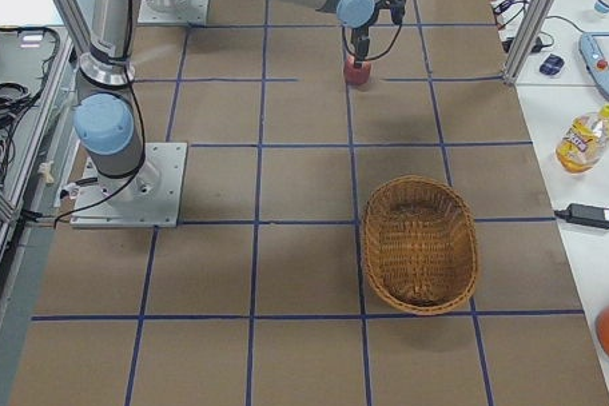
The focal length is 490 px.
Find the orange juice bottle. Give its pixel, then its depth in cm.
(586, 140), 126.0 cm
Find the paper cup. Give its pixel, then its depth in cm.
(604, 3), 164.6 cm
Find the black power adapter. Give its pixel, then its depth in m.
(597, 215), 1.255 m
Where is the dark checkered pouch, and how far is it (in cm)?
(552, 64), 152.0 cm
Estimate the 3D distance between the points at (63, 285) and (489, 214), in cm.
100.1
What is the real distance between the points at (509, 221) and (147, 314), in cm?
86.2
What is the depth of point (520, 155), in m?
1.27
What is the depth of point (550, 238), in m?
1.15
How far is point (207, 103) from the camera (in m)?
1.37
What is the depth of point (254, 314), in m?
1.06
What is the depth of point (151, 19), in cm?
153.5
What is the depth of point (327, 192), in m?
1.22
